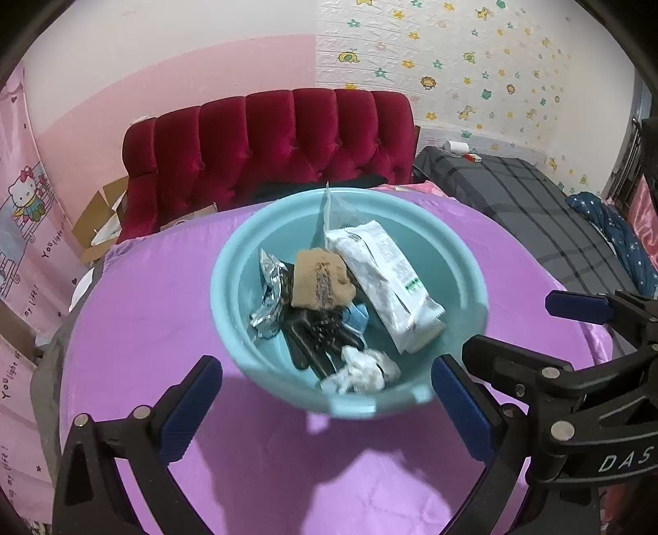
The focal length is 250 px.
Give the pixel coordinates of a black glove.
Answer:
(317, 333)

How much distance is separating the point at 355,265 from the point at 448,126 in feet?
4.53

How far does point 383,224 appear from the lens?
321mm

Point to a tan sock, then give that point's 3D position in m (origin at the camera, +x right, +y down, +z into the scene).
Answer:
(321, 280), at (-0.003, -0.004, 0.245)

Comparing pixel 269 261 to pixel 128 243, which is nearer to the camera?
pixel 269 261

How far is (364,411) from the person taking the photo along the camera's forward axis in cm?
15.0

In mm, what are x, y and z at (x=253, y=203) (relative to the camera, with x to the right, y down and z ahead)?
(-230, -261, 765)

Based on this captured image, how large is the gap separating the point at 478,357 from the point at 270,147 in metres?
0.98

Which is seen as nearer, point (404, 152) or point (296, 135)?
point (296, 135)

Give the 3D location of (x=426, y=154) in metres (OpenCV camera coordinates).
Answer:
(0.537, -0.685, 1.136)

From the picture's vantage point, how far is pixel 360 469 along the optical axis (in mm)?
197

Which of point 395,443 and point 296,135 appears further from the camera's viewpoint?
point 296,135

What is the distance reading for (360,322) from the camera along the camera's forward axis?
0.27 m

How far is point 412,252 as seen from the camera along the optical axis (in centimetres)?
31.3

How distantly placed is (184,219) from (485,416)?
991mm

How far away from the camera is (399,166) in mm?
1028

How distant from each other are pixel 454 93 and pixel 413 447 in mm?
1521

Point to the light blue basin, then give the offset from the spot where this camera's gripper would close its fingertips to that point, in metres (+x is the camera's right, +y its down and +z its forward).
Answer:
[230, 288], offset (-0.088, -0.031, 0.096)

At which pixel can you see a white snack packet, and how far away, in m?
(391, 280), 0.240 m

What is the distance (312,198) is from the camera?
0.31 m

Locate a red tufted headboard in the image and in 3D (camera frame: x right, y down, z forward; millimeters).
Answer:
(272, 144), at (-201, -532, 844)

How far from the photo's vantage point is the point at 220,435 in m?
0.21
